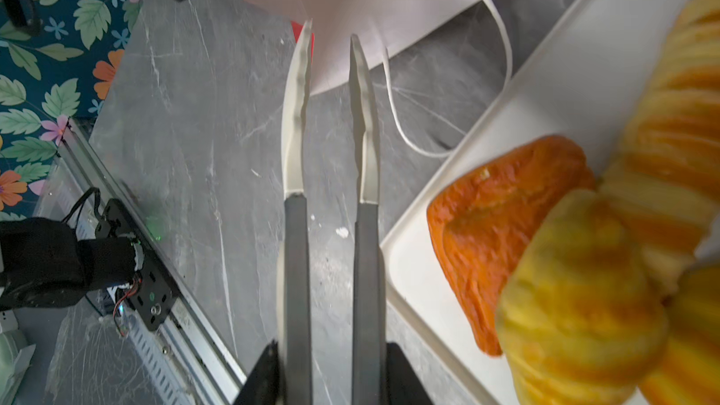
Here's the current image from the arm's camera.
Query: How far should you strafe to line up with the fake bread? Answer in a sentence.
Result: The side offset from the fingertips to the fake bread works out to 4.6in to the right.
Query: Distance of the white tray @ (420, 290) from the gripper fingertips? Answer in a sentence.
Result: The distance from the fingertips to the white tray is 7.1in.
Query: Distance the end effector must still advance to draw level with the fake bread? Answer in a sentence.
Result: Along the tool axis, the fake bread sits beyond the tool tip by 1.6in.
